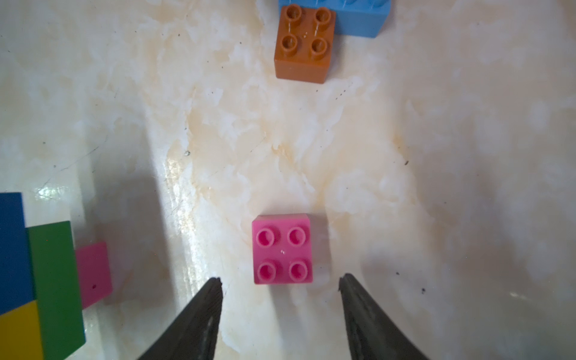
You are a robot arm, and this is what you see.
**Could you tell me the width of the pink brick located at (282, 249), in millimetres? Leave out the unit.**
32

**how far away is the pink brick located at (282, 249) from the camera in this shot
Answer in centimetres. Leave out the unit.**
10.9

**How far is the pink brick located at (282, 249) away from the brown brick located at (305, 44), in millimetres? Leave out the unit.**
109

